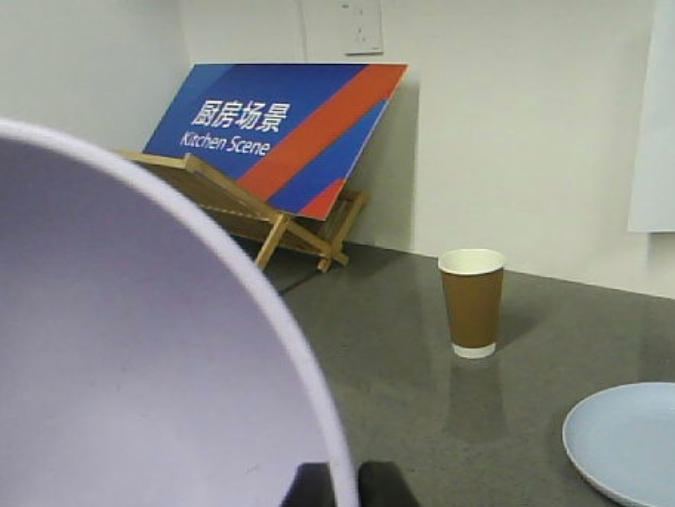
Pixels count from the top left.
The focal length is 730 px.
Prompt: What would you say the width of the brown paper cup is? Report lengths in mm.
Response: 69 mm

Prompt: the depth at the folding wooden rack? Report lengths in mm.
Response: 1235 mm

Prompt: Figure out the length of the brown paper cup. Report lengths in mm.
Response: 148 mm

